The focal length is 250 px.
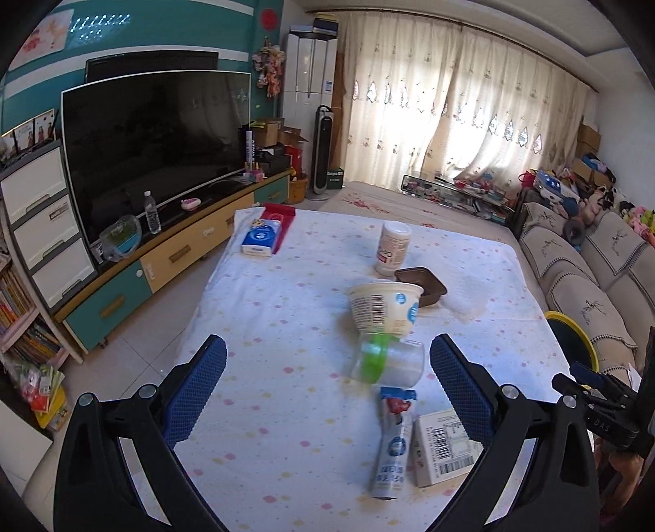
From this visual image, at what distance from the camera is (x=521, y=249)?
1.741 meters

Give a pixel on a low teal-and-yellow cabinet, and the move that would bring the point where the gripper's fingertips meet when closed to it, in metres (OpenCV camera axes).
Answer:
(179, 253), offset (-0.817, -0.125, 1.120)

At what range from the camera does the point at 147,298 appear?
116.3cm

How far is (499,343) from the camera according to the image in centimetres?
30.3

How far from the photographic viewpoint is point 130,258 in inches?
36.87

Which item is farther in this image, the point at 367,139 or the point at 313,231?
the point at 367,139

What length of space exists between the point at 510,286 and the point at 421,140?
2.578 meters

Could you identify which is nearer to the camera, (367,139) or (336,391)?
(336,391)

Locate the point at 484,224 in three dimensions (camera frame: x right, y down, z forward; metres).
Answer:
(1.548, -0.444, 2.080)

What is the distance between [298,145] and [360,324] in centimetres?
227.1

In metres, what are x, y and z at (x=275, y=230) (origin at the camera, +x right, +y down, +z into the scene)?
(-0.089, -0.070, 0.440)

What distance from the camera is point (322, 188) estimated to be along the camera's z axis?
254.6cm

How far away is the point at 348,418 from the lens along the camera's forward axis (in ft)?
0.727

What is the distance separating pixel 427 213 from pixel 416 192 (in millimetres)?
505

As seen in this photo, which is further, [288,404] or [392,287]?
[392,287]

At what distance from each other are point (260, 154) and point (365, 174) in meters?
1.389

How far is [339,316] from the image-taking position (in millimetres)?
333

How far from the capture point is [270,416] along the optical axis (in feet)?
0.708

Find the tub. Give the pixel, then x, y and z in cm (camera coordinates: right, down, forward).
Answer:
(385, 305), at (6.3, 3.7, 25.9)

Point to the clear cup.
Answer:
[387,362]

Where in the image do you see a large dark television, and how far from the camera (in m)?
(155, 138), 1.075 m
